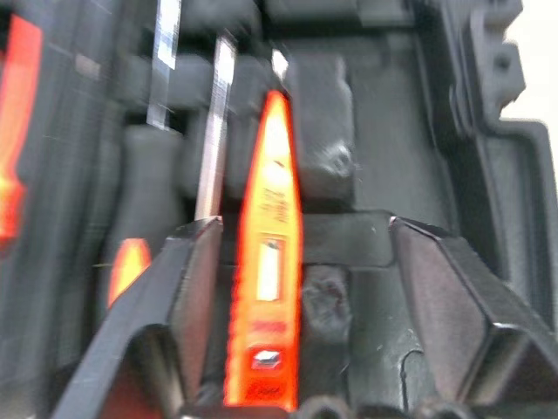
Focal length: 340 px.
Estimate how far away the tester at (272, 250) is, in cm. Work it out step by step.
Actual size ≈ 1.8 cm
Edge pixels: (238, 249), (301, 251)
Size in the image = √((301 − 238)² + (251 − 249)²) = 63 px
Depth = focal length × actual size ÷ size in the image = 340 × 1.8 ÷ 63 = 9.7 cm
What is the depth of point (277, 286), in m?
0.092
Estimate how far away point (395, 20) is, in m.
0.127
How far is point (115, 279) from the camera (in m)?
0.103
